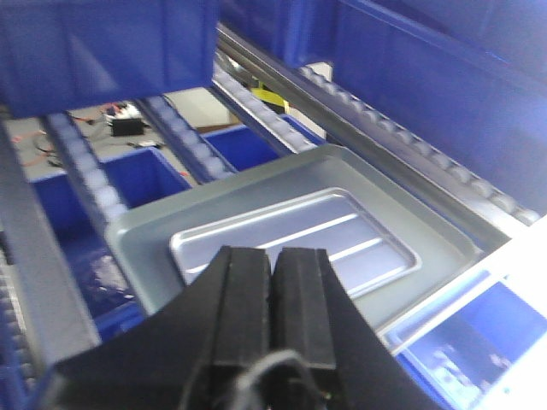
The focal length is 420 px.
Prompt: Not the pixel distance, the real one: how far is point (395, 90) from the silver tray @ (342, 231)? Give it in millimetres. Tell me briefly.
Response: The distance separating point (395, 90) and the silver tray @ (342, 231) is roughly 300mm.

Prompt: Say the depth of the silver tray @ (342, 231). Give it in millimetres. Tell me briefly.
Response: In this image, the depth of the silver tray @ (342, 231) is roughly 478mm.

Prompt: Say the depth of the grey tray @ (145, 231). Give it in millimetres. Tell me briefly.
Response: Seen from the camera, the grey tray @ (145, 231) lies at a depth of 456mm.

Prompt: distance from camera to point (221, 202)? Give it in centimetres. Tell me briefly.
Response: The range from the camera to point (221, 202) is 50.6cm.

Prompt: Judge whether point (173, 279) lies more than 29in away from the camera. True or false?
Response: false

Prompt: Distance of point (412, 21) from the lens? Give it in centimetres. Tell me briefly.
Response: Point (412, 21) is at a depth of 60.8cm.

